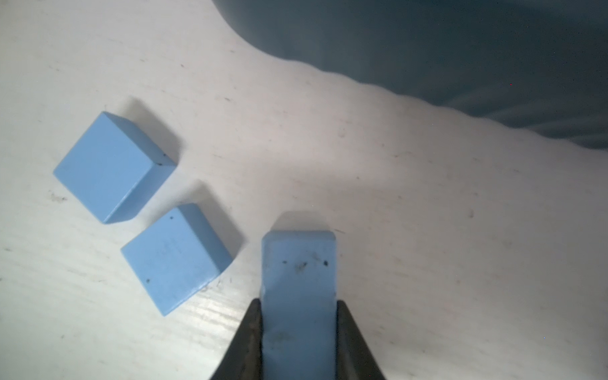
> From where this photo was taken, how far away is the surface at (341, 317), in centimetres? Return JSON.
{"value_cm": 8.3}
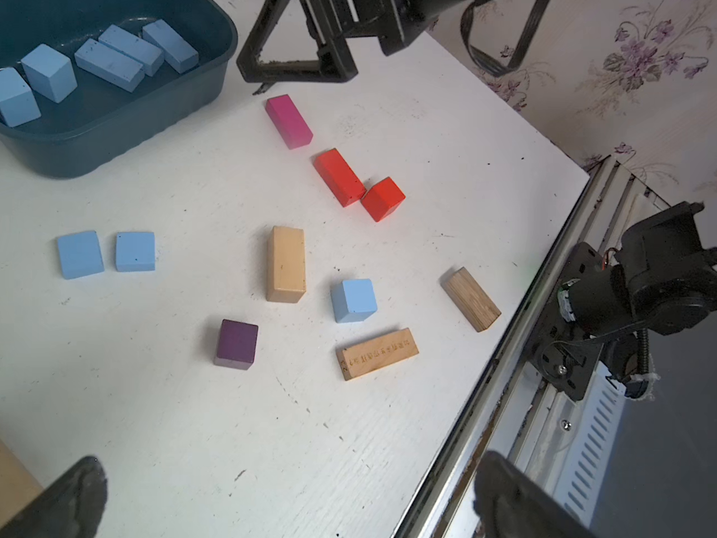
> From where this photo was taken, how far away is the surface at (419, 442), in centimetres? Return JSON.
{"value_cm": 34.6}
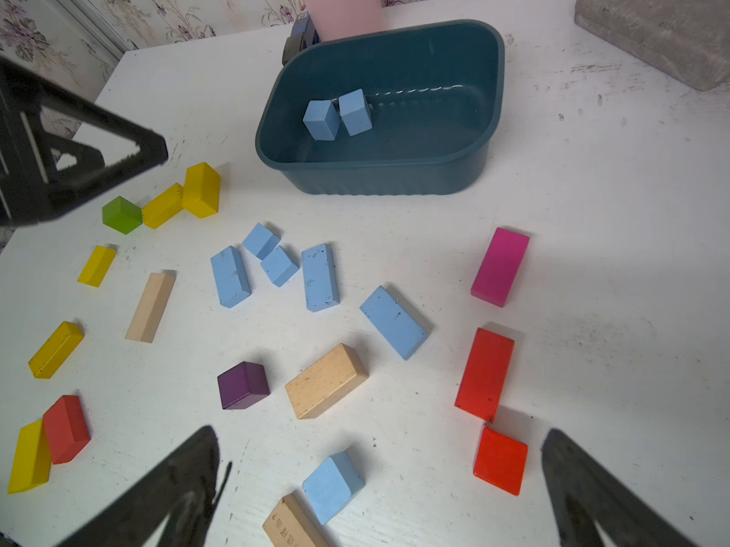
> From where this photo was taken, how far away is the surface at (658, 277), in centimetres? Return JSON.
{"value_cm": 22.8}
